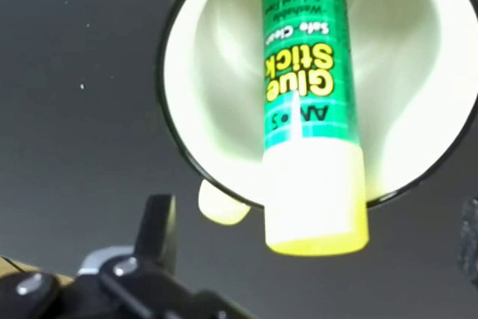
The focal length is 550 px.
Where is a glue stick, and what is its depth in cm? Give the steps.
Location: (314, 165)
Opposite edges: (265, 100), (354, 94)
Size in pixels = √((354 - 265)² + (100 - 94)²) = 89 px
Physical size ≈ 2.7 cm
Distance = focal length · physical size / size in pixels = 550 · 2.7 / 89 = 16.7 cm
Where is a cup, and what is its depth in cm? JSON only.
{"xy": [415, 20], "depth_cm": 18.4}
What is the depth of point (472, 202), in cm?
15.6
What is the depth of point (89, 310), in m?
0.111
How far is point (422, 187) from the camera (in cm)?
27.7
